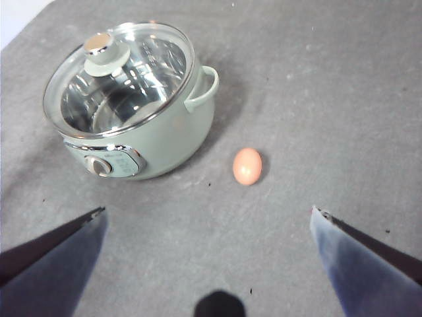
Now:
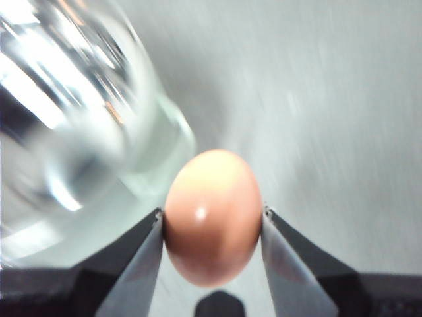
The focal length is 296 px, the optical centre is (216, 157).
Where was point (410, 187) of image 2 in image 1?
[369, 109]
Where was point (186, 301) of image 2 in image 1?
[222, 194]
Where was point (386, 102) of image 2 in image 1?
[348, 64]
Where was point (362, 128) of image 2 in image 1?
[332, 81]
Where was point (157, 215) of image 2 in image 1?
on the gripper
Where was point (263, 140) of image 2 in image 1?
[266, 99]
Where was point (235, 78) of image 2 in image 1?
[245, 68]
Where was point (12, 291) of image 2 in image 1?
on the gripper
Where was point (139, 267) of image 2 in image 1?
on the gripper
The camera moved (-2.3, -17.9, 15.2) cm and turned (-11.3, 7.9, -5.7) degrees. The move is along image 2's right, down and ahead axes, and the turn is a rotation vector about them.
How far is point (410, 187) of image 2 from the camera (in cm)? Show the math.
In image 1: (369, 109)
Lens distortion: small
Corrected for the turn = (369, 109) rotated by (11.3, -7.9, 5.7) degrees = (333, 65)
Parallax in y = 65 - 187 = -122 px
Pixels from centre = 65 - 157 = -92 px
Depth = (focal length * move down - pixels from centre * move ahead) / parallax = (296 * (-17.9) - (-92) * 15.2) / (-122) = (-5298.4 - (-1398.4)) / (-122) = -3900 / (-122) = 32.0 cm
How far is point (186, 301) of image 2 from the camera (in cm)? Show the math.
In image 1: (222, 194)
Lens distortion: small
Corrected for the turn = (222, 194) rotated by (11.3, -7.9, 5.7) degrees = (180, 134)
Parallax in y = 134 - 301 = -167 px
Pixels from centre = 134 - 157 = -23 px
Depth = (focal length * move down - pixels from centre * move ahead) / parallax = (296 * (-17.9) - (-23) * 15.2) / (-167) = (-5298.4 - (-349.6)) / (-167) = -4948.8 / (-167) = 29.6 cm
